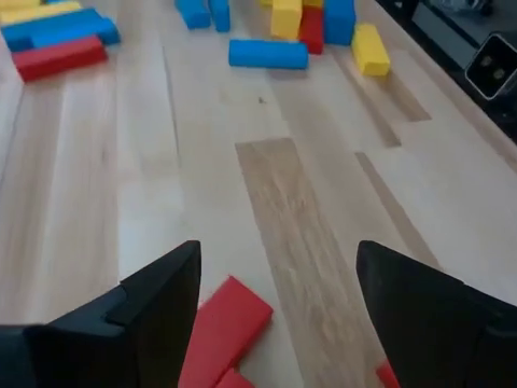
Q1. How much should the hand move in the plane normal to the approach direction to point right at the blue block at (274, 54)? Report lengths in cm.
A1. Right: 1.2cm, up: 7.0cm.

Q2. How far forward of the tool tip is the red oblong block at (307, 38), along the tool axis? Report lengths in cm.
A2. 28.4cm.

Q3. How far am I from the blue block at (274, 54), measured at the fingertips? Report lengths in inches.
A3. 10.5in.

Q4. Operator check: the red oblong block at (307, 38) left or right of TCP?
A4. Right.

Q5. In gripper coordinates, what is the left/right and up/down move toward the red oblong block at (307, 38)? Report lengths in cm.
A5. Right: 4.6cm, up: 8.6cm.

